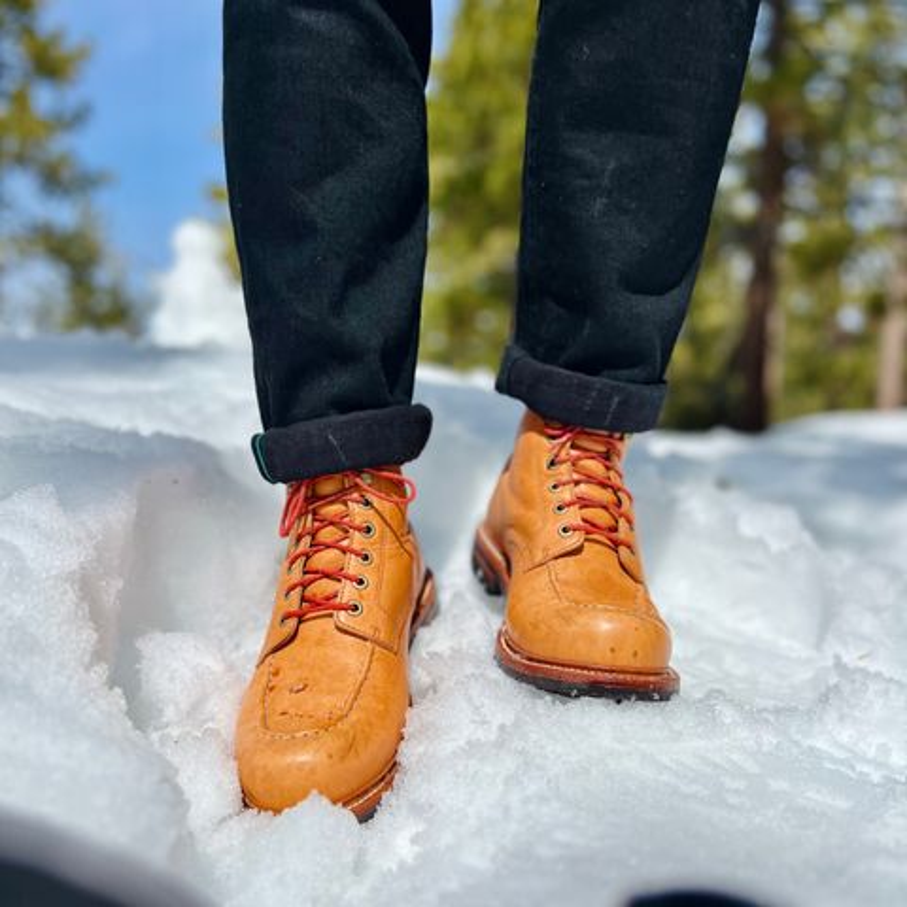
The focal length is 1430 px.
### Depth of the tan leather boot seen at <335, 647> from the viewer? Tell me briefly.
Estimated at 102.9 cm.

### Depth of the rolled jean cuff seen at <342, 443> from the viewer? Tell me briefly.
106.9 cm.

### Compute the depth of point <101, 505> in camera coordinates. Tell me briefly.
Close to 109.3 cm.

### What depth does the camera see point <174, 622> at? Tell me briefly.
Close to 116.8 cm.

